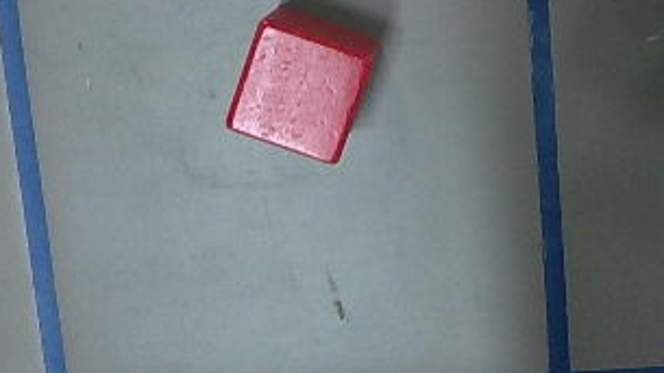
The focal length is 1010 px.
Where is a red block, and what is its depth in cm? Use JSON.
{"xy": [305, 75], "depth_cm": 40.9}
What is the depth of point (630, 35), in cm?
45.5
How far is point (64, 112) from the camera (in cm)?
46.1
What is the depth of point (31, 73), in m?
0.457
